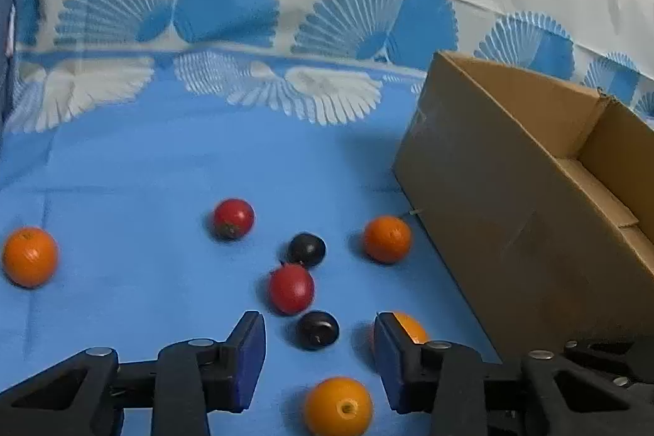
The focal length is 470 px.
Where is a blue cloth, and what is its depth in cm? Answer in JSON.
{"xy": [115, 199], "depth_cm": 34.8}
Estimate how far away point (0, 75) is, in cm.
37.7
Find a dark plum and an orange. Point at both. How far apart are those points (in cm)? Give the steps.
Dark plum: at (318, 329), depth ≈ 28.6 cm
Orange: at (338, 411), depth ≈ 23.2 cm
Offset in the image plane ≈ 3.4 cm
Depth offset = 28.6 − 23.2 = 5.4 cm
Distance = √(offset in the image plane² + depth offset²) = √(3.4² + 5.4²) = 6.4 cm
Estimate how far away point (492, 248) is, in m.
0.34
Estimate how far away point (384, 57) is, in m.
0.66
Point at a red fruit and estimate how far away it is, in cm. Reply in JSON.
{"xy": [291, 288], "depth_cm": 30.4}
